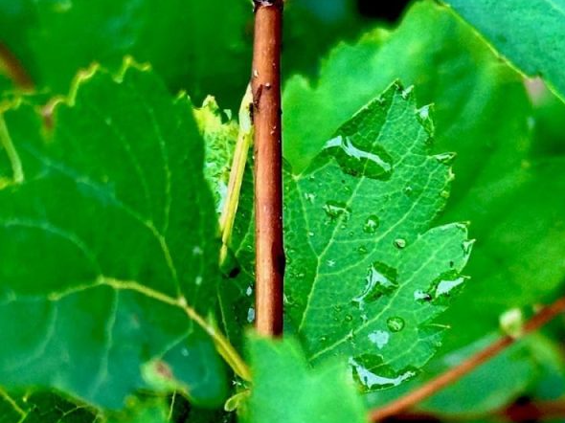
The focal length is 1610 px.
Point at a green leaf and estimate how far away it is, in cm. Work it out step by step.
Position in the image: (477, 147)
Opposite edges: (367, 34), (559, 282)
Span in the image = sqrt((559 - 367)**2 + (282 - 34)**2) = 314 px
True span ~ 3.2 cm
Distance from the camera = focal length * true span / span in the image = 1610 * 3.2 / 314 = 16.4 cm
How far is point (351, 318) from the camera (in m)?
0.12
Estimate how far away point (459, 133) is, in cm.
16.3
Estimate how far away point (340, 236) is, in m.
0.12
